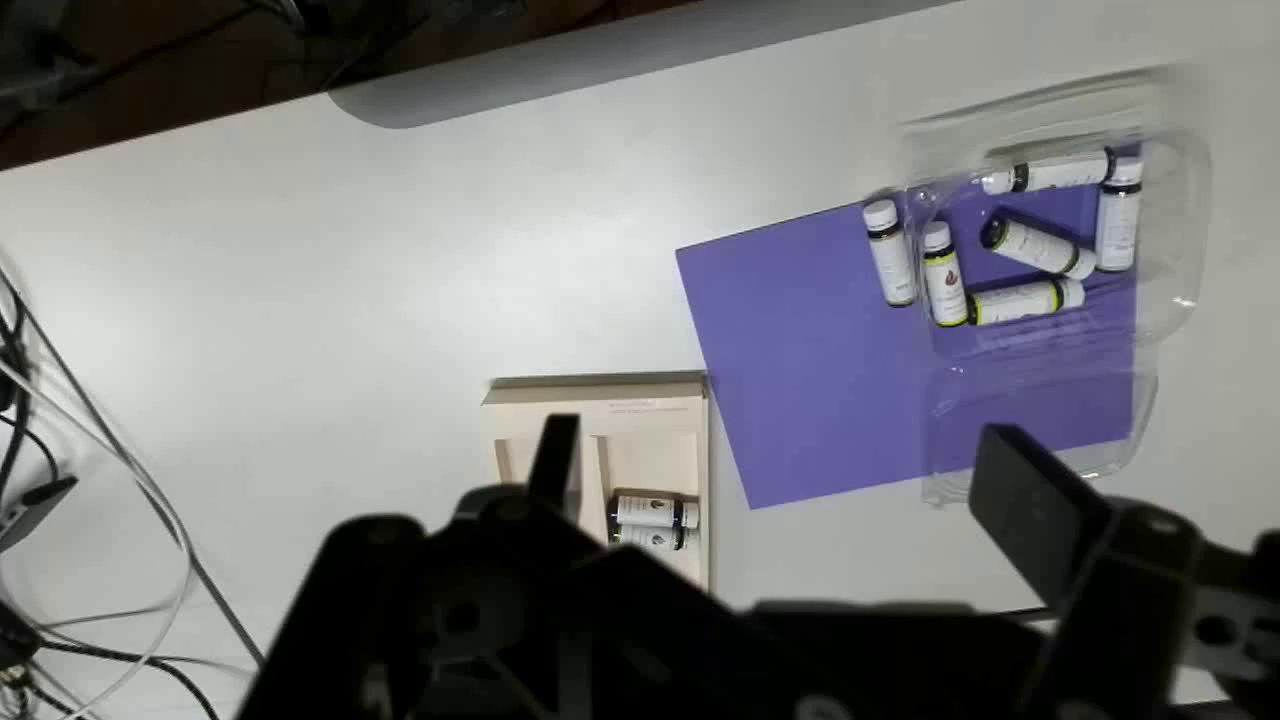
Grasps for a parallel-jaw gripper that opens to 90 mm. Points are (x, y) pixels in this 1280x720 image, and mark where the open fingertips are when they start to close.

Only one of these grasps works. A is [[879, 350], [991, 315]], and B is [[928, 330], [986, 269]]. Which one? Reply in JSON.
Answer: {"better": "B", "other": "finger_hits_object"}

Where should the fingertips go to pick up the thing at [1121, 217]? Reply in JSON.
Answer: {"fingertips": [[993, 200], [996, 269]]}

